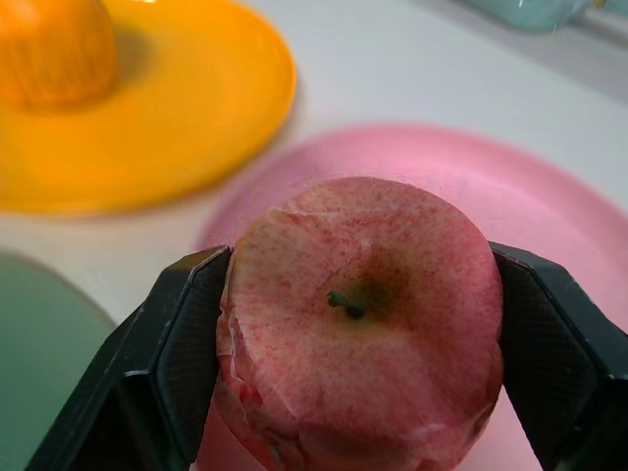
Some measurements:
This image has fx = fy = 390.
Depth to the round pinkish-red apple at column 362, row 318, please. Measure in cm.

7.8 cm

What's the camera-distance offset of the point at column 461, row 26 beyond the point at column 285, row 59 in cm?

8.9 cm

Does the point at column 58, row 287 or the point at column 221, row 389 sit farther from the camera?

the point at column 58, row 287

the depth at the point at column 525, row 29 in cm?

34.1 cm

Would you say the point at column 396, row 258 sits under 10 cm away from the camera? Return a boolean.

true

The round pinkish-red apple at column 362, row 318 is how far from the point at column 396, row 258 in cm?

1.5 cm

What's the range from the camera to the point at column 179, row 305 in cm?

6.7 cm

